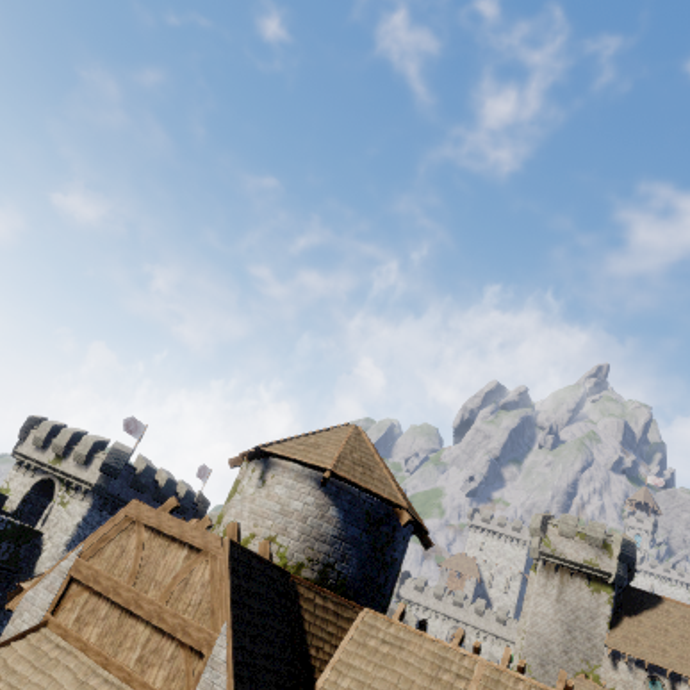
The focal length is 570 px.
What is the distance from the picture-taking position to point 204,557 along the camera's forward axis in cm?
1213

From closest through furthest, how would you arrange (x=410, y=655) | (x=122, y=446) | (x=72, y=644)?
(x=72, y=644), (x=410, y=655), (x=122, y=446)

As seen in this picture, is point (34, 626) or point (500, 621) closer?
point (34, 626)

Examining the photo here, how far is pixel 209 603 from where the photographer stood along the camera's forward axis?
38.0 feet

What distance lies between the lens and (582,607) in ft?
160

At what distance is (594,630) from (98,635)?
1823 inches

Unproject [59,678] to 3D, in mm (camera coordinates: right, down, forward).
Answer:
(-5752, 6706, 11434)

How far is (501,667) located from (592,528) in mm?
41953

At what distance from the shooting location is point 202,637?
36.6 ft

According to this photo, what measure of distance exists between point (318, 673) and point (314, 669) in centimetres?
11

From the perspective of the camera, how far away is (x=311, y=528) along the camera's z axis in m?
15.5

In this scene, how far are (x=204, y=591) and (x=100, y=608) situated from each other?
103 inches

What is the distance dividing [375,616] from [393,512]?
2.77 meters

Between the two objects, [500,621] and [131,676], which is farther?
[500,621]

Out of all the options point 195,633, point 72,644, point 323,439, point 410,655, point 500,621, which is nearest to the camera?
point 195,633

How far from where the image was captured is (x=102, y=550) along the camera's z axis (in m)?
13.2

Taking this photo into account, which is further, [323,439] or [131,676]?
[323,439]

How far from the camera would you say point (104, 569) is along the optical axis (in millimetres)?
12930

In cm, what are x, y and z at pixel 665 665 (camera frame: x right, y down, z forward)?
(2315, 2355, 4470)

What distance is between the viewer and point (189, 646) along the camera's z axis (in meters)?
11.3

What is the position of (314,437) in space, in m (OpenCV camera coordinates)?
(-1.04, 2.96, 17.93)

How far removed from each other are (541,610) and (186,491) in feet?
101

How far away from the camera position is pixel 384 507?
53.6 ft
